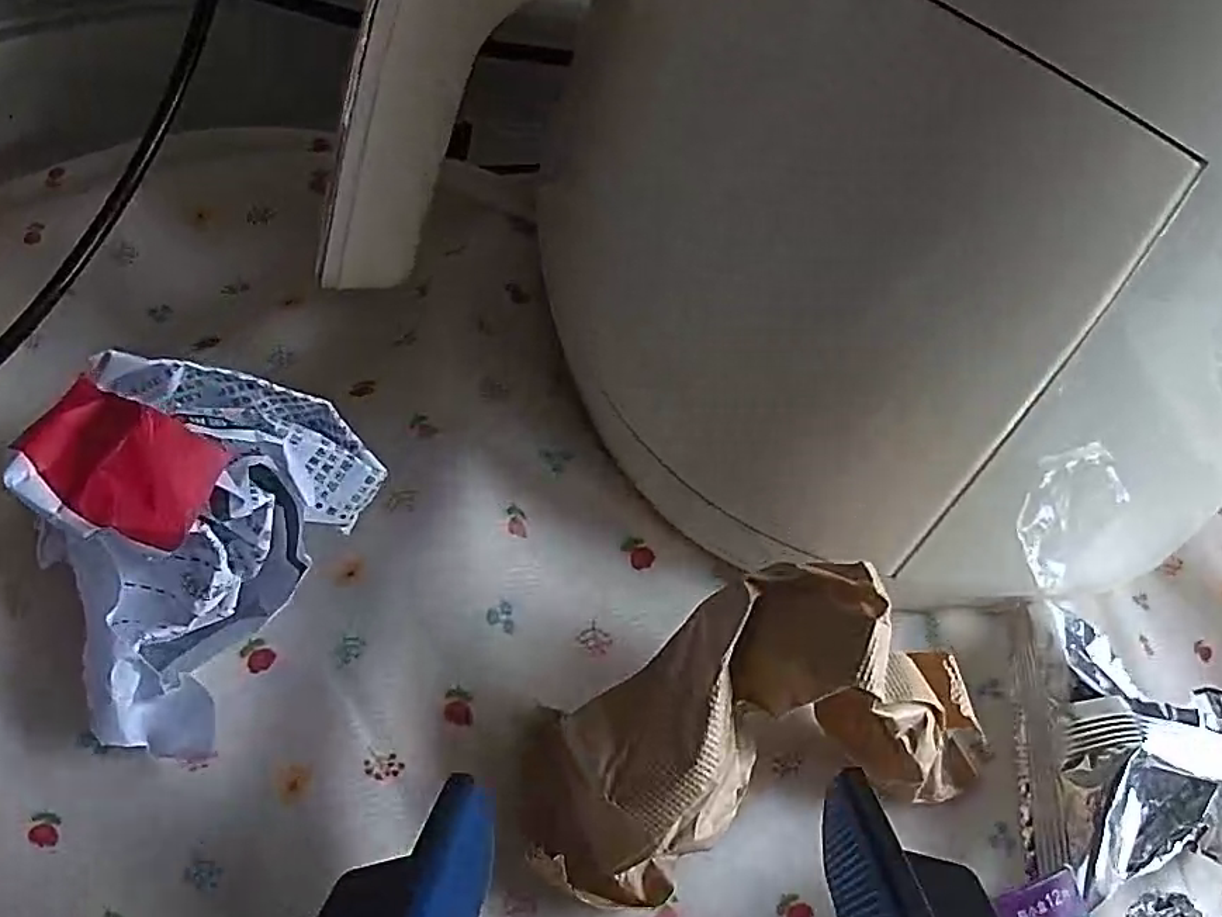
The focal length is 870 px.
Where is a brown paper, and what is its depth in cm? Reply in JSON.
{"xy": [634, 781], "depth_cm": 13.6}
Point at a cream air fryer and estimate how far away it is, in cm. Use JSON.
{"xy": [1056, 63], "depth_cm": 9.4}
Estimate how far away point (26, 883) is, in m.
0.12
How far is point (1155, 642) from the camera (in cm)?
23.7
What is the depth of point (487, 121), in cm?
26.4
